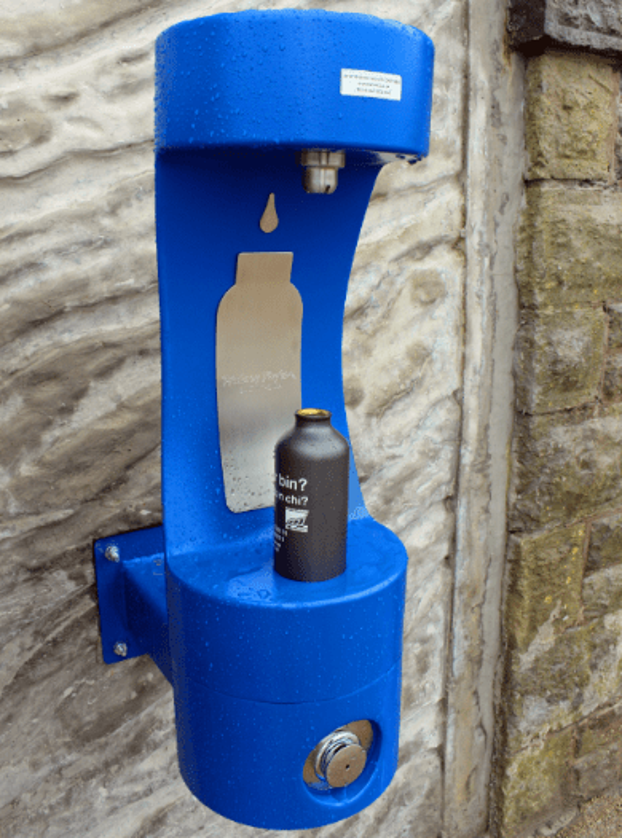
1. Say which is physically larger, the round metal button seen at <338, 757> or the dark metal water bottle.
The dark metal water bottle
2. Please identify which of the round metal button seen at <338, 757> and the top canopy of dispenser is nearest the camera.
The top canopy of dispenser
3. Figure out the length of the stainless steel bottle plate. Use feet.
1.0 ft
4. Estimate the actual length of the top canopy of dispenser. Use feet.
0.9 ft
5. Tell me how long the blue water bottle filling station is, end to end. Use feet.
3.0 ft
6. Set the gripper width for the stainless steel bottle plate: how wide is it, in feet?
0.3 ft
7. Please tell me the depth of the dark metal water bottle as seen from the camera. Use feet.
4.0 ft
